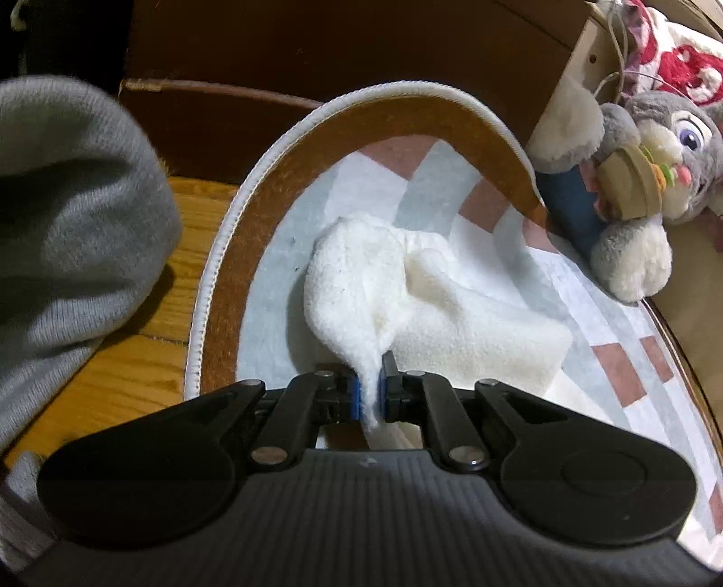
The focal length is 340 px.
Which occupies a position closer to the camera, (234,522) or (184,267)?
(234,522)

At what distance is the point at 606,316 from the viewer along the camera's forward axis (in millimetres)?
308

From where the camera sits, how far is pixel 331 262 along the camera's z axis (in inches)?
5.65

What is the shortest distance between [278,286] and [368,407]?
0.230 ft

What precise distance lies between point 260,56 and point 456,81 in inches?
6.09

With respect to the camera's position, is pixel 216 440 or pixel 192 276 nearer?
pixel 216 440

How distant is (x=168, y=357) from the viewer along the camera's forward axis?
0.145m

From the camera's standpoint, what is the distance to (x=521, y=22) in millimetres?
190

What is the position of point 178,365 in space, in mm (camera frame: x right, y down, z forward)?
(-94, 41, 144)

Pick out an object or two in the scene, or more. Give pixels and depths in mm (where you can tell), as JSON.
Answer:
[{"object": "checked mat", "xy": [289, 253], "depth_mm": 159}, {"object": "white fleece garment", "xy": [452, 325]}, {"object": "grey plush rabbit", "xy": [642, 181], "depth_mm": 287}, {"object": "grey knitted sleeve", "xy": [67, 216]}, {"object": "wooden floor", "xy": [150, 361], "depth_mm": 139}]

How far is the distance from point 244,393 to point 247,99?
0.212m

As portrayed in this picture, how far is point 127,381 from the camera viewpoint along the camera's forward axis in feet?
0.413

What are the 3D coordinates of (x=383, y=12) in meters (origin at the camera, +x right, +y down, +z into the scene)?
(0.011, -0.189, 0.180)

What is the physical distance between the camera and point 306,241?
16.5cm

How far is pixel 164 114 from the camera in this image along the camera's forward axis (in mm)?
200

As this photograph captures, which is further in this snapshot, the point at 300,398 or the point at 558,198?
the point at 558,198

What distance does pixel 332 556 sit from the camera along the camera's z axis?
0.036 meters

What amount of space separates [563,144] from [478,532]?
385 mm
